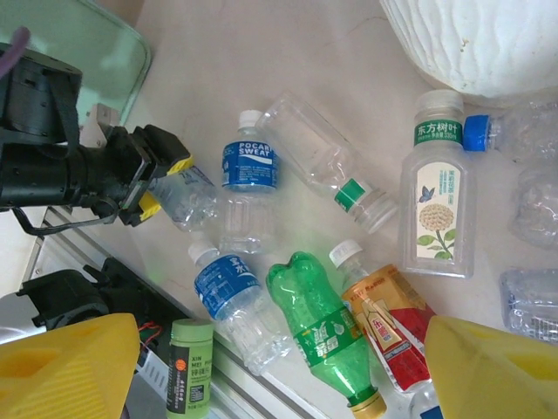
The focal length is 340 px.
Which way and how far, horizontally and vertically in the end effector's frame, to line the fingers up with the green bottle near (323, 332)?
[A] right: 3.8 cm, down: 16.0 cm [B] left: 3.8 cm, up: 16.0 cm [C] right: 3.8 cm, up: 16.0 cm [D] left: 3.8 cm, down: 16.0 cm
[A]

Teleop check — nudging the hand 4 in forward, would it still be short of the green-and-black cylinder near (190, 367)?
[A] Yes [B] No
[A]

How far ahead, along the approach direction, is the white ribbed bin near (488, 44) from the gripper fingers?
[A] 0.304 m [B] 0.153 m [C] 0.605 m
[B]

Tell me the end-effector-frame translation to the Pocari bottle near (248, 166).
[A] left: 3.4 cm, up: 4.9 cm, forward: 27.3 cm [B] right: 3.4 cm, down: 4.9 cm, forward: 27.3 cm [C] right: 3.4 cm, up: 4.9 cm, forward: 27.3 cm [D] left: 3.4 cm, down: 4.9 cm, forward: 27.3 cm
[D]

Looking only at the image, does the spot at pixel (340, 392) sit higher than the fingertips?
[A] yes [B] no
[B]

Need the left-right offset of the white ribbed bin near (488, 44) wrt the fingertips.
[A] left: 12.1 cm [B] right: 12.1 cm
[B]

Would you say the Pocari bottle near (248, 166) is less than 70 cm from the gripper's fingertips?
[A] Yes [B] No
[A]

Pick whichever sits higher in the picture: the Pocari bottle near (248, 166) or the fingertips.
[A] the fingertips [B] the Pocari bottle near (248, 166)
[B]

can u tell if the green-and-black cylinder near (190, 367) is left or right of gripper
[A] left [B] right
[A]

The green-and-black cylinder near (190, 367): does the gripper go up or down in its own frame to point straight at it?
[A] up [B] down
[B]

